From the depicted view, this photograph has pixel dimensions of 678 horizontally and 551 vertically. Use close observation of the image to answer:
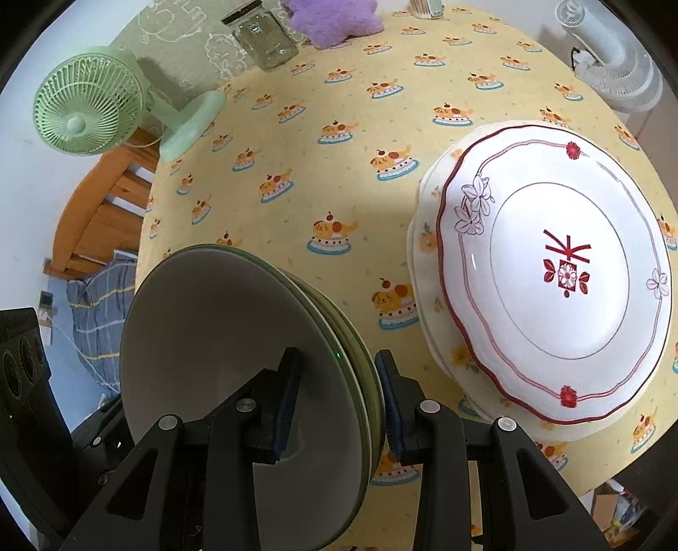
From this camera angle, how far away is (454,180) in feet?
0.403

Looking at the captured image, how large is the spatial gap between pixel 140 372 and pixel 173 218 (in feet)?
0.907

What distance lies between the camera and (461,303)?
0.112m

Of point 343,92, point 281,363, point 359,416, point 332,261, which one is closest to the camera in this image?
point 359,416

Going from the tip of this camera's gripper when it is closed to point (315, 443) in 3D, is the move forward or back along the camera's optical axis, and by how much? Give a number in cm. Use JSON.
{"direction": "back", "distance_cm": 1.9}

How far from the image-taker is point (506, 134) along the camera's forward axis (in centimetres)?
11.5

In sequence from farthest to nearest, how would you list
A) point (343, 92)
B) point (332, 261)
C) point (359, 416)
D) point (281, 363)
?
point (343, 92) > point (332, 261) > point (281, 363) > point (359, 416)

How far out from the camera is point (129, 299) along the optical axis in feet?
2.243

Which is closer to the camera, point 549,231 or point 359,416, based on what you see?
point 359,416

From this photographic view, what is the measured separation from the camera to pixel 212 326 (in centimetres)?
12.7

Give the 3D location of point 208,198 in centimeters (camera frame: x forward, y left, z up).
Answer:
(28.0, 15.8, 11.4)

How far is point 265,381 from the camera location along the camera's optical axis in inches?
3.59

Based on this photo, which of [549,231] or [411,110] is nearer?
[549,231]

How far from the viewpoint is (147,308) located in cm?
10.3

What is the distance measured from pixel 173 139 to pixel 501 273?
1.716ft

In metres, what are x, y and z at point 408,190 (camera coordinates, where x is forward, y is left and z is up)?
(0.187, -0.056, 0.078)

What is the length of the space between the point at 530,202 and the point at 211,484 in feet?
0.656

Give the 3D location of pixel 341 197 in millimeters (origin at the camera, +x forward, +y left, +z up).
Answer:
(208, -4, 77)

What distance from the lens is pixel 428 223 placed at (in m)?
0.135

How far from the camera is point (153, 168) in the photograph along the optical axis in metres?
0.487

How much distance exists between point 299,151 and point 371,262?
0.481ft

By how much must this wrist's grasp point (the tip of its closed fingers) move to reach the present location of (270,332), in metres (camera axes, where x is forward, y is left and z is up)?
(-0.004, 0.034, 0.016)

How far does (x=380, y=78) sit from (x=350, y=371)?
31.3 centimetres

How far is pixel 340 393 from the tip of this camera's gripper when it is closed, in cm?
5.3

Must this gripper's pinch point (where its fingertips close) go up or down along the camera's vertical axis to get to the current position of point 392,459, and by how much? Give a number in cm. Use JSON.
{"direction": "down", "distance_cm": 8.0}

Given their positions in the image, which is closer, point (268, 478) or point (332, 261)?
point (268, 478)

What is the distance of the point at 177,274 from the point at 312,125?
228 millimetres
